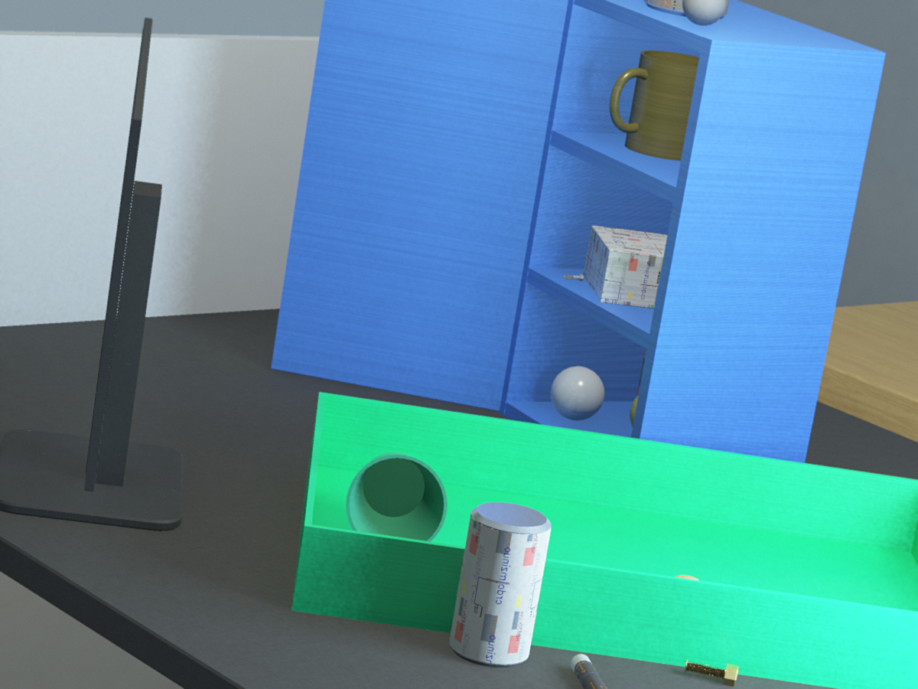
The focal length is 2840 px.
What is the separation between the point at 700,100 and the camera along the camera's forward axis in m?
2.717

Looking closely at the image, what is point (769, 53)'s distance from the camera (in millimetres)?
2738

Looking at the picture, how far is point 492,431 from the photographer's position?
273.7 cm

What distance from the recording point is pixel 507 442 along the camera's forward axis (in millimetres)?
2741

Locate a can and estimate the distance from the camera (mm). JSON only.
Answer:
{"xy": [499, 584], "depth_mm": 2288}

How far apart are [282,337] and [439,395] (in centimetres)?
17.9

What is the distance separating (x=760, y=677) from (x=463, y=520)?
382 mm

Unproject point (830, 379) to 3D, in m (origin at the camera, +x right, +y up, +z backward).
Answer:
(0.517, -0.048, -3.959)

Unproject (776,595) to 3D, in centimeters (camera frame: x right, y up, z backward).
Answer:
(26.5, -20.9, -236.7)

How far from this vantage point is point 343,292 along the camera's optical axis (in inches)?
118.87

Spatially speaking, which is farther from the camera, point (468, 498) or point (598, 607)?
point (468, 498)

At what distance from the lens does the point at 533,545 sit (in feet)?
7.500

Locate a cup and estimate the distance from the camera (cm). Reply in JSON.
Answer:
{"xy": [397, 498], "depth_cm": 258.4}

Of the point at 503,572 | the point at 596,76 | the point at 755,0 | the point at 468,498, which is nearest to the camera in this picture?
the point at 503,572

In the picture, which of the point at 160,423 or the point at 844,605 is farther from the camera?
the point at 160,423

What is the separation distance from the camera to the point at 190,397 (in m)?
2.907

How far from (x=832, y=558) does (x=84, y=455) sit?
71.7 centimetres

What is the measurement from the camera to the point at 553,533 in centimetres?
265.9

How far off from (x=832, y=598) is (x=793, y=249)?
0.394m
